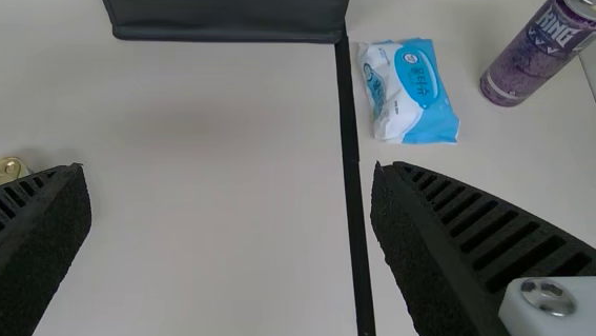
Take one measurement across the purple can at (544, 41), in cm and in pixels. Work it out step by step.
Actual span ≈ 5.6 cm
Endpoints: (525, 25), (568, 62)
Apparent span = √((568 − 525)² + (62 − 25)²) = 57 px
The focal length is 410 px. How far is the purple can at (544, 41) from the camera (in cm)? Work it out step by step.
Depth = focal length × actual span / apparent span = 410 × 5.6 / 57 = 40.3 cm
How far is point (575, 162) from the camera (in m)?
0.472
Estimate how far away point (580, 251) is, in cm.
7.3
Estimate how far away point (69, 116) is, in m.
0.490
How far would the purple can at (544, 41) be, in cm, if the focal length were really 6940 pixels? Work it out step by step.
Depth = focal length × actual span / apparent span = 6940 × 5.6 / 57 = 681.8 cm
